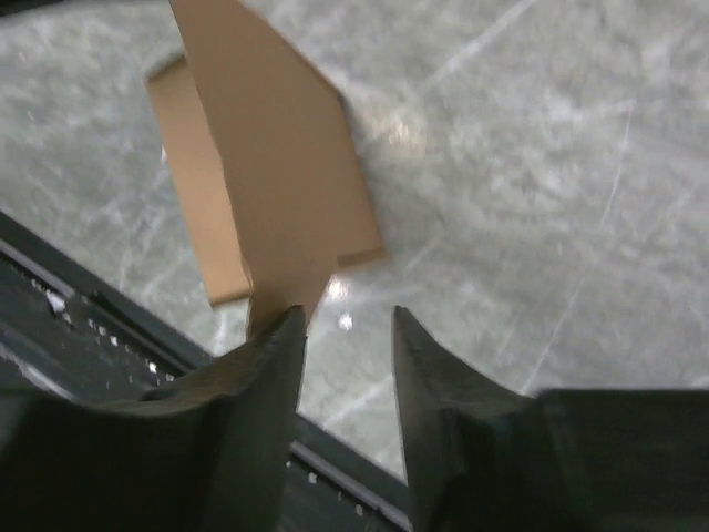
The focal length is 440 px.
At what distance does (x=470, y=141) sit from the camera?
0.850ft

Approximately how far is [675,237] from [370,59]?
205mm

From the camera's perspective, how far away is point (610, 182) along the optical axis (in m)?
0.243

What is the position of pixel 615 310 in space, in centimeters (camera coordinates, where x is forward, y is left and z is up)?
(24.6, -14.4, -2.7)

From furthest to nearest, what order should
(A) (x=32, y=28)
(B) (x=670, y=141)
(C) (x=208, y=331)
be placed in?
(A) (x=32, y=28)
(C) (x=208, y=331)
(B) (x=670, y=141)

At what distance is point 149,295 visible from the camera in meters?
0.320

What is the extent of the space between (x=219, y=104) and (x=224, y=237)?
7.5 centimetres

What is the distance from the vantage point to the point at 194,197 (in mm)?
194

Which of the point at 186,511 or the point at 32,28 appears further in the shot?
the point at 32,28

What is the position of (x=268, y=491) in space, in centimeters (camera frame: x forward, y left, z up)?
(9.7, 2.1, -5.1)

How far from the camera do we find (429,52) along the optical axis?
10.31 inches

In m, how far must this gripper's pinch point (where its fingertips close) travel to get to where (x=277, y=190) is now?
0.049

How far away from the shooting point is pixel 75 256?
334 mm

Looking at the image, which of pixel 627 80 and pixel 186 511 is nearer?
pixel 186 511

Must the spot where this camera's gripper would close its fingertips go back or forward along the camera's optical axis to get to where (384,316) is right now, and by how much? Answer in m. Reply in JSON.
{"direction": "forward", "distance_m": 0.129}

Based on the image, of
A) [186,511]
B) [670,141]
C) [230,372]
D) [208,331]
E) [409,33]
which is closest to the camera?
[186,511]

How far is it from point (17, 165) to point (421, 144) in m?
0.320

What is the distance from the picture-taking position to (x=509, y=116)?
25.3 centimetres

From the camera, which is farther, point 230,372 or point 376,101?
point 376,101

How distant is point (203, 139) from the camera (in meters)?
0.190

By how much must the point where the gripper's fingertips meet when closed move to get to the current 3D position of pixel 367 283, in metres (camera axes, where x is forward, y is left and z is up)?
(0.130, -0.008, 0.006)

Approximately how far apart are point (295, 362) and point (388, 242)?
0.155 meters

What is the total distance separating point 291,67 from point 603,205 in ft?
0.602

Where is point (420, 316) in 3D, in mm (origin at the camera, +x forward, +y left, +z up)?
(273, -36, -33)

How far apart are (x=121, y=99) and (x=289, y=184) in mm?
236

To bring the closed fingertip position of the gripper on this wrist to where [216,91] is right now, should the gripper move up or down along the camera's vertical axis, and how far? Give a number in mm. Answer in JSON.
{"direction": "up", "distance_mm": 69}

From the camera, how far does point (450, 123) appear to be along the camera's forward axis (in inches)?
10.29
